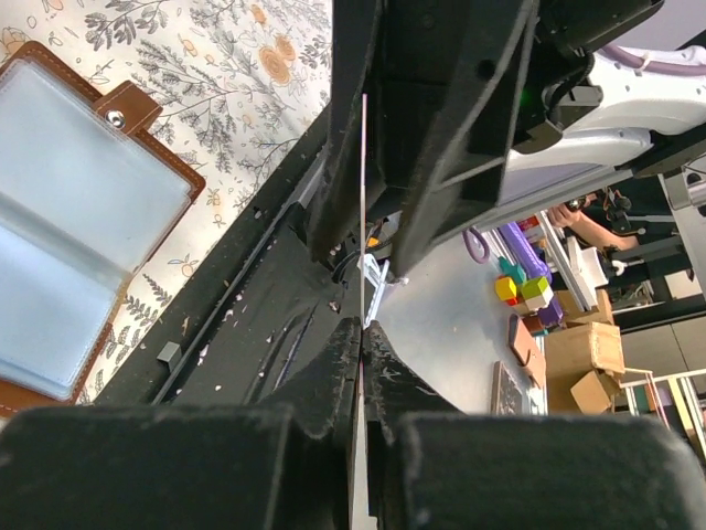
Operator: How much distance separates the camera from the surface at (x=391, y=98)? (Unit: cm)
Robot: about 18.8 cm
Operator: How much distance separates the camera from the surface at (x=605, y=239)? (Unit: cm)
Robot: about 132.6 cm
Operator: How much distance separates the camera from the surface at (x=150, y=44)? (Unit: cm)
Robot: about 34.1 cm
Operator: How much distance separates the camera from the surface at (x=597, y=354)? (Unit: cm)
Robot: about 283.5 cm
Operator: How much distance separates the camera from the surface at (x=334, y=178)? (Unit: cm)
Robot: about 17.2 cm
